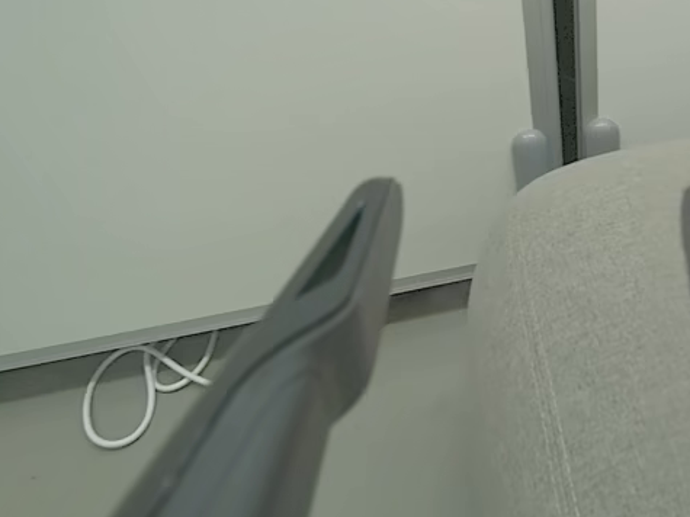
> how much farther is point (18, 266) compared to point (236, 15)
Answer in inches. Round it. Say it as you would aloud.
Six inches
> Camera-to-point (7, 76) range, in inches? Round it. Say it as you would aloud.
Twenty-eight inches
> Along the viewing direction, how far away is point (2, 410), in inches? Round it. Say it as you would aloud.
Thirty-seven inches
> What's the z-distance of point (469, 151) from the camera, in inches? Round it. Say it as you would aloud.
Thirty inches
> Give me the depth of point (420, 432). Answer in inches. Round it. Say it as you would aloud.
Thirty inches
